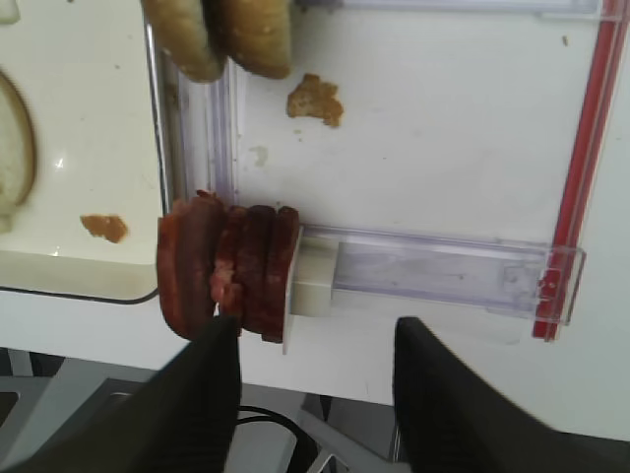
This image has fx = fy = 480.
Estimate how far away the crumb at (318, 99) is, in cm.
22.5
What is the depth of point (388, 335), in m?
0.256
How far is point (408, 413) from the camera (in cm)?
9.6
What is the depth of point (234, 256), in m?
0.194
